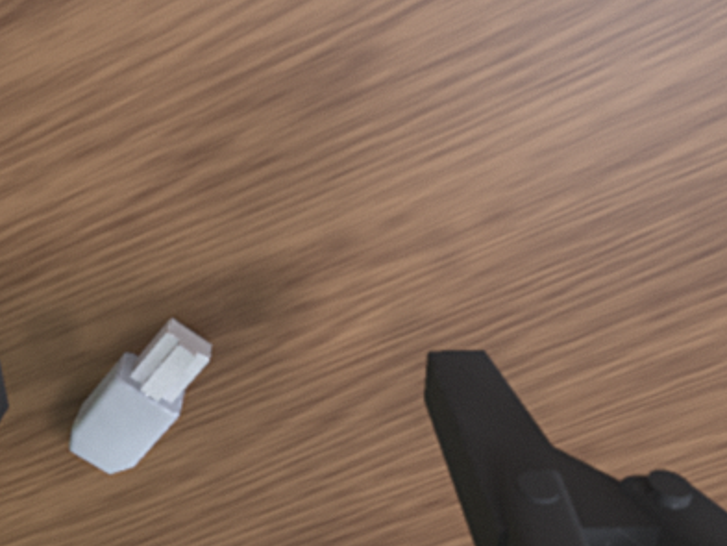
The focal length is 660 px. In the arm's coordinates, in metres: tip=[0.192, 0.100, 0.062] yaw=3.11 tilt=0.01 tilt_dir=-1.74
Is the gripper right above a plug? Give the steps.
Plug: pixel (137, 400)
Spot straight below the gripper: (230, 272)
Gap right in the picture ≈ -0.021 m
Gap up in the picture ≈ -0.026 m
Picture right, in the arm's axes = (cos(yaw), sin(yaw)) = (cos(3.11), sin(3.11)) = (-1.000, 0.032)
Picture up, in the arm's axes = (-sin(yaw), cos(yaw)) = (-0.032, -1.000)
Move = gap right · picture right + gap up · picture up = -0.021 · (-1.000, 0.032) + (-0.026) · (-0.032, -1.000) = (0.022, 0.025) m
Target = tip + move = (0.192, 0.100) + (0.022, 0.025) = (0.214, 0.125) m
Distance to move = √(0.022² + 0.025²) = 0.033 m
Lined up (within 0.02 m)? 0.033 ≥ 0.02, so no
